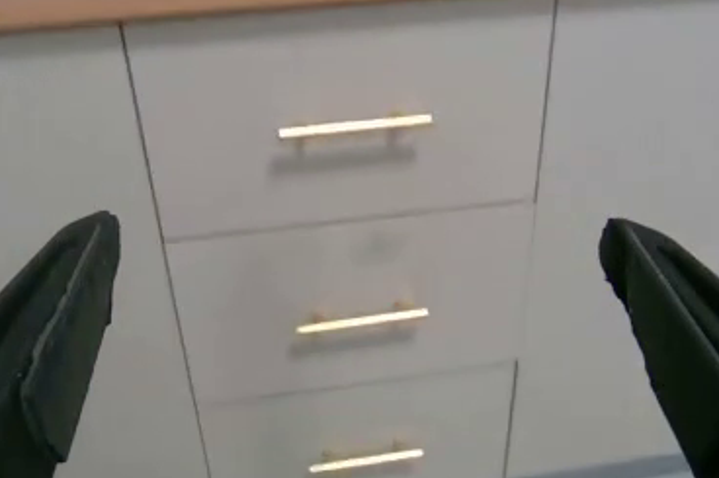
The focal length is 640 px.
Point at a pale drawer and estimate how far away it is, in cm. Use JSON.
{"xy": [440, 262], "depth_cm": 74.8}
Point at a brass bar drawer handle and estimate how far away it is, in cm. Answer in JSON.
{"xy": [391, 123], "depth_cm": 64.5}
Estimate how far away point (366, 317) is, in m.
0.77
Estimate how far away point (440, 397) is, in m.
0.85
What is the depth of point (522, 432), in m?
0.92
